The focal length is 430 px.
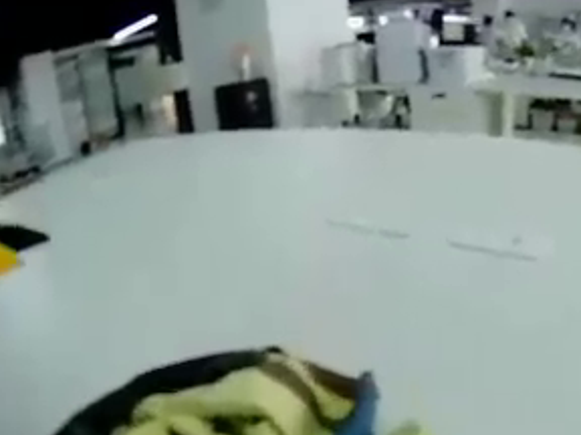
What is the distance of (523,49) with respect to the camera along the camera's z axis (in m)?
4.460

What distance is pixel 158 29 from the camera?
327.6cm

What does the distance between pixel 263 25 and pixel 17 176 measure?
4398 mm

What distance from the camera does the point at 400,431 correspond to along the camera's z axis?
227 millimetres

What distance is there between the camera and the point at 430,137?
1.012 meters

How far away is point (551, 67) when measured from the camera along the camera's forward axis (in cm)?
437.1

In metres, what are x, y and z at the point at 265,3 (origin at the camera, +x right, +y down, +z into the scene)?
(-0.218, -1.469, 2.636)

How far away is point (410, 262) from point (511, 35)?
21.064 ft

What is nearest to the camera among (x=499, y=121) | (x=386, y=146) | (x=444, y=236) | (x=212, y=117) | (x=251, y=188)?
(x=444, y=236)

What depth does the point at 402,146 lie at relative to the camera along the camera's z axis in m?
0.971

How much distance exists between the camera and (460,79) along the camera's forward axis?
86.28 inches

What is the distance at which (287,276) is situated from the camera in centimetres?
48.6

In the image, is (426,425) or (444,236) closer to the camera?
(426,425)

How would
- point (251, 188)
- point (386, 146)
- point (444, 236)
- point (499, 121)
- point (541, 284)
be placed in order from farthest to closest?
point (499, 121), point (386, 146), point (251, 188), point (444, 236), point (541, 284)

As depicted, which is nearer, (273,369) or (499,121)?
(273,369)

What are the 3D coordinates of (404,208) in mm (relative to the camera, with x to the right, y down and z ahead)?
(169, -15, 615)

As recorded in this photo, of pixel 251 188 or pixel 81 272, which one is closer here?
pixel 81 272

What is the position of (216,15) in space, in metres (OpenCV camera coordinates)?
(-0.593, -1.517, 2.892)

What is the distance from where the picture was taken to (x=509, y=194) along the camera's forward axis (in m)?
0.610

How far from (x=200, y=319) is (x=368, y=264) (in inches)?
7.82

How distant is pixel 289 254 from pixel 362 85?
225.3 cm

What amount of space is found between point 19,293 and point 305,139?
83.8 centimetres

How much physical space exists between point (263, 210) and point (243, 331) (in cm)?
32.9
